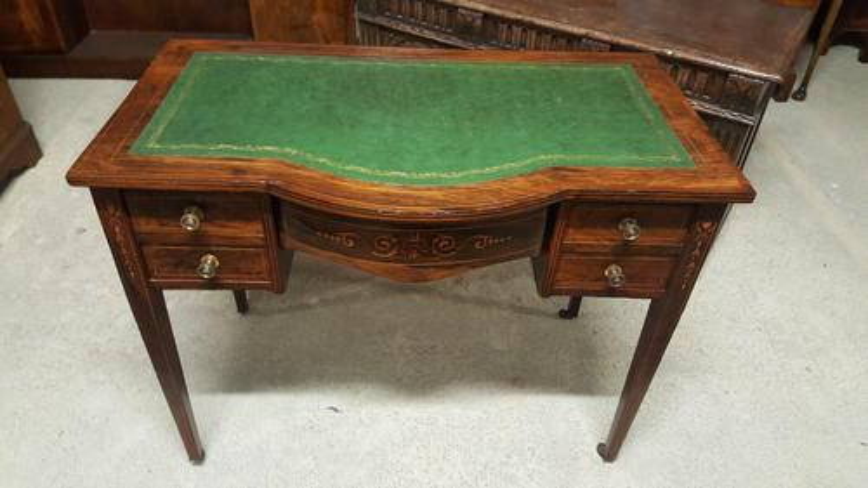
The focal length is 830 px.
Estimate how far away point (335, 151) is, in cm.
127.7
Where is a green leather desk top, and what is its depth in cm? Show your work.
Pixel: (412, 115)
Edges: (157, 115), (667, 125)
Size in pixels = √((667 - 157)² + (125 - 115)²) = 510 px
True size ≈ 84.9 cm
Depth = focal length · true size / size in pixels = 830 · 84.9 / 510 = 138.2 cm
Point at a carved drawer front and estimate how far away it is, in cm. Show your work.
Pixel: (414, 238)
Edges: (282, 235), (539, 242)
Size in pixels = √((539 - 282)² + (242 - 235)²) = 257 px
True size ≈ 39.8 cm
Depth = focal length · true size / size in pixels = 830 · 39.8 / 257 = 128.5 cm
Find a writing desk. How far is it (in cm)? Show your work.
Pixel: (407, 181)
Edges: (68, 176), (750, 191)
Size in pixels = √((750 - 68)² + (191 - 176)²) = 682 px
True size ≈ 108.2 cm
Depth = focal length · true size / size in pixels = 830 · 108.2 / 682 = 131.7 cm
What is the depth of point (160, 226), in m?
1.287
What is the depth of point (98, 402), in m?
1.764
